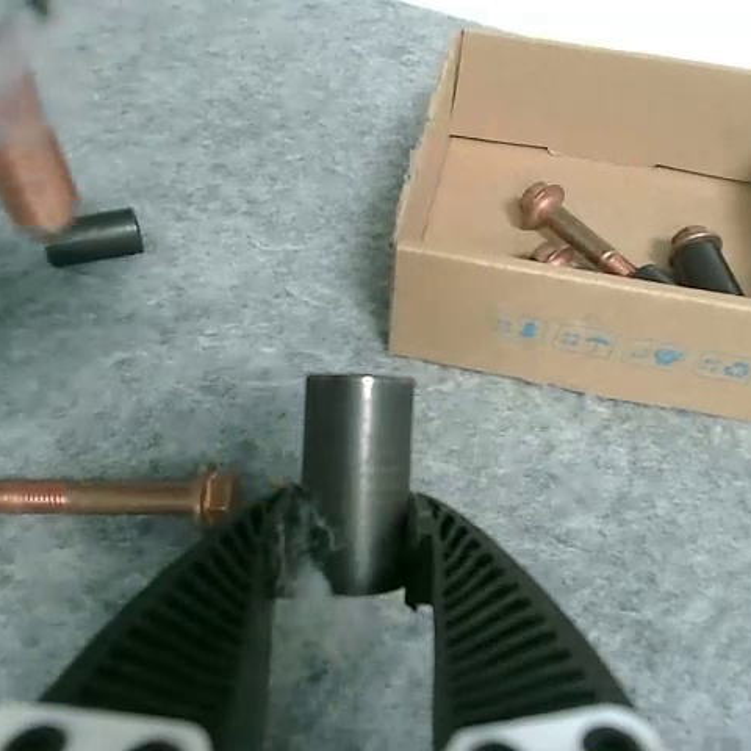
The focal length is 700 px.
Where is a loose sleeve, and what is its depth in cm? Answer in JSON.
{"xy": [96, 238], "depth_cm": 26.5}
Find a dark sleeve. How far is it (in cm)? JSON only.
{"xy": [360, 477], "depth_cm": 12.3}
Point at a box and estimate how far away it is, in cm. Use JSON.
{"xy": [623, 335], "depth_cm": 21.9}
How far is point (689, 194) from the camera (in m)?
0.32
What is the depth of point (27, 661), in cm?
17.5
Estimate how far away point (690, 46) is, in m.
0.38
